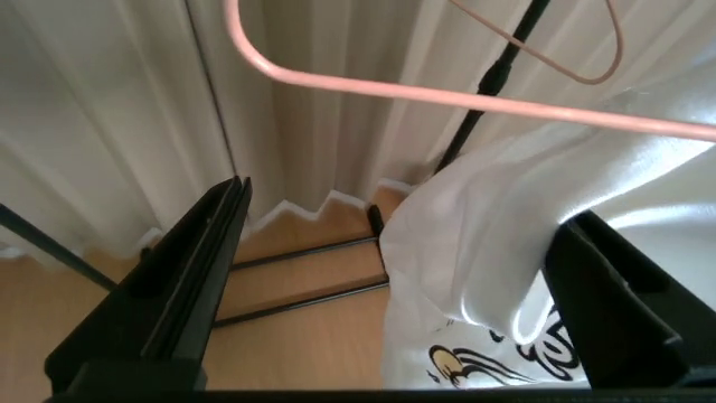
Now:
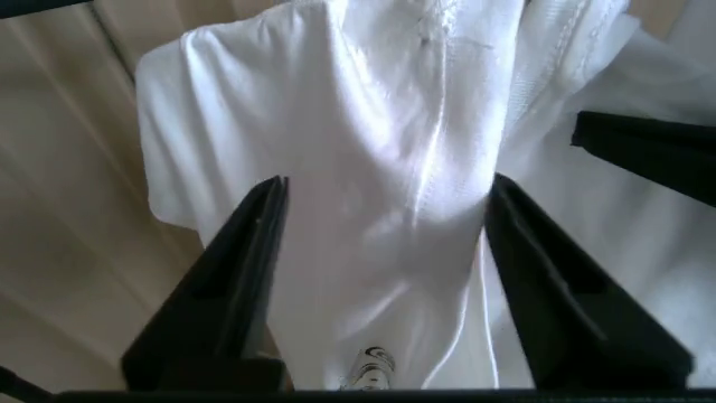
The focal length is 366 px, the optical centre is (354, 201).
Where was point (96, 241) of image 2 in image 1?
[60, 46]
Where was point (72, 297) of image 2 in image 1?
[24, 108]
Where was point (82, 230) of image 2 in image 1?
[42, 25]
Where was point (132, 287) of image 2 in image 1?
[99, 117]
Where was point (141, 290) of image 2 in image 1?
[109, 124]
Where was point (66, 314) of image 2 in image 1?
[16, 126]
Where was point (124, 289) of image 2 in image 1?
[89, 117]
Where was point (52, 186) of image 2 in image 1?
out of view
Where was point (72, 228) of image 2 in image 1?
[28, 19]
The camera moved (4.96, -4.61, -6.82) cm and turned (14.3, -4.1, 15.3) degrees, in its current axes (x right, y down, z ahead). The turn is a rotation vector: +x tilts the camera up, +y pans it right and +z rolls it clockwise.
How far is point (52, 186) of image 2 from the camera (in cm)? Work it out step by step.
In image 1: out of view, so can't triangulate
Depth by eye ≈ 59.3 cm
